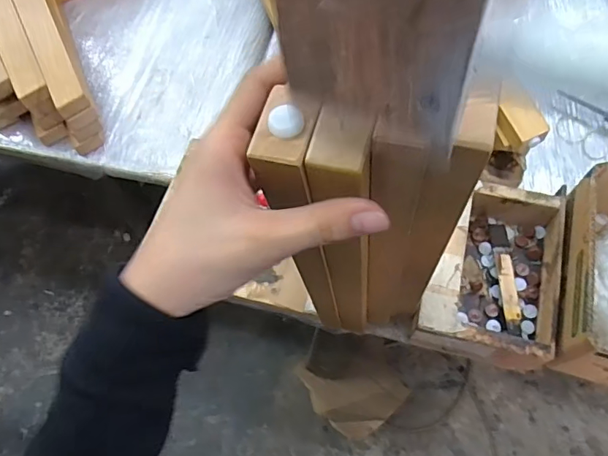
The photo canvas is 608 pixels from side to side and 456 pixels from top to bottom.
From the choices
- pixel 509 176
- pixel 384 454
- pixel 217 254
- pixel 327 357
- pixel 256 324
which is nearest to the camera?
pixel 217 254

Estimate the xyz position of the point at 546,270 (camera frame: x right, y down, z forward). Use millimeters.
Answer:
(323, 56, 652)

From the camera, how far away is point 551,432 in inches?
51.89

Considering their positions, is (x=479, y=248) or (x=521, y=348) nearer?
(x=521, y=348)

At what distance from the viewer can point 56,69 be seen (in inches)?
31.51

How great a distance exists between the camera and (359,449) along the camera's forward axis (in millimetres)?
1329

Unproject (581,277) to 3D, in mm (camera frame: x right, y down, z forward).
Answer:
(321, 57, 567)

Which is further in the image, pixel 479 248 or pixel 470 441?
pixel 470 441

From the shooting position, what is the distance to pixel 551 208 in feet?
2.129

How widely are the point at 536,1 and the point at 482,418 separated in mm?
1048

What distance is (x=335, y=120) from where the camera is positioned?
227 millimetres

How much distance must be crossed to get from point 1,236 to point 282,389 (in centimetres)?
104.2

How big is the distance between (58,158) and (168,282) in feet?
2.506

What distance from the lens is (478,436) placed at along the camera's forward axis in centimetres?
133.6

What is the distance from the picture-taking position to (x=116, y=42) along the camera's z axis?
99.6cm

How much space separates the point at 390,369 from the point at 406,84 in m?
1.334

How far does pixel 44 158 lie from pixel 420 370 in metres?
1.091

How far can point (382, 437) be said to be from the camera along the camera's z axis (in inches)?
52.76

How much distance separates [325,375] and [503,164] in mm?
897

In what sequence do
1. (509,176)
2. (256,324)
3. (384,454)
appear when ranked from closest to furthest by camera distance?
(509,176)
(384,454)
(256,324)

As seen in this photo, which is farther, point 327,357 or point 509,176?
point 327,357

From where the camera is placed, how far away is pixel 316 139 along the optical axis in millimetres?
225

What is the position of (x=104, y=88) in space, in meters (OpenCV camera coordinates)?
(-0.383, -0.267, 0.942)
